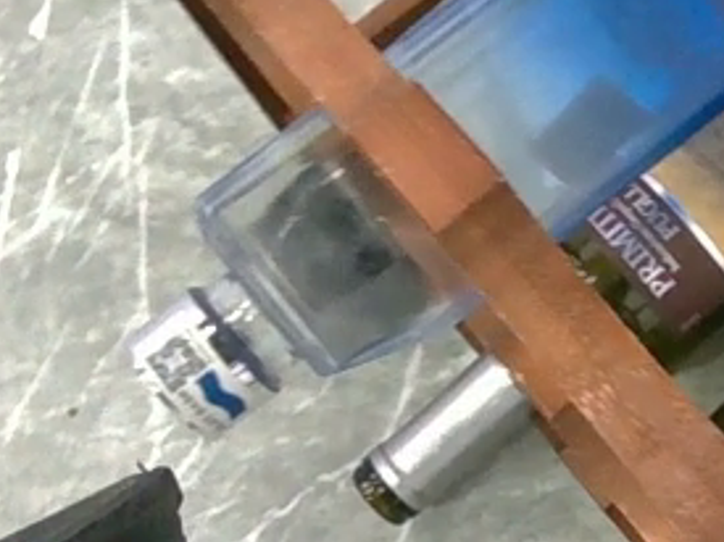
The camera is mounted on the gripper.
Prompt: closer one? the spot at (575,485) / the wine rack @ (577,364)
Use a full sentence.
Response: Between the wine rack @ (577,364) and the spot at (575,485), the nearer to the camera turns out to be the wine rack @ (577,364).

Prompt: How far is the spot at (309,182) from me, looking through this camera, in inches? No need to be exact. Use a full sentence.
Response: The spot at (309,182) has a depth from the camera of 11 inches.

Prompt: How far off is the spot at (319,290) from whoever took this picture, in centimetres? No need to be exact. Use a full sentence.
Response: From the viewpoint of this photo, the spot at (319,290) is 29 centimetres away.

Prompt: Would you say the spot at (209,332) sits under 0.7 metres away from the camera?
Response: yes

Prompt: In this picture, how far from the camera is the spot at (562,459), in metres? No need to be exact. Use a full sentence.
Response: From the lens, the spot at (562,459) is about 0.41 metres away.

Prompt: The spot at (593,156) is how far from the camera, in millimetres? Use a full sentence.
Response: In camera coordinates, the spot at (593,156) has a depth of 268 millimetres.

